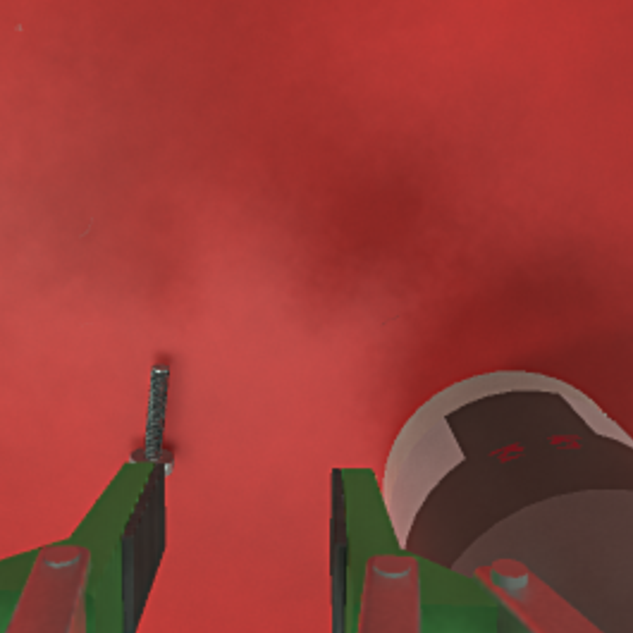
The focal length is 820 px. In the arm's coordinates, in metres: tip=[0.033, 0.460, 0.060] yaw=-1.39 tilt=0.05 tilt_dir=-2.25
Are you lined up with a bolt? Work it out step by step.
Bolt: at (156, 423)
Where the gripper would land: (261, 365)
Gap right in the picture ≈ -0.027 m
Gap up in the picture ≈ -0.014 m
Picture right, in the arm's axes = (cos(yaw), sin(yaw)) = (cos(-1.39), sin(-1.39)) = (0.180, -0.984)
Picture up, in the arm's axes = (-sin(yaw), cos(yaw)) = (0.984, 0.180)
Move = gap right × picture right + gap up × picture up = -0.027 × (0.180, -0.984) + (-0.014) × (0.984, 0.180) = (-0.019, 0.024) m
New position = tip + move = (0.033, 0.460) + (-0.019, 0.024) = (0.014, 0.484) m
Distance to move = √((-0.019)² + 0.024²) = 0.031 m
Lined up (within 0.02 m)? 0.031 ≥ 0.02, so no
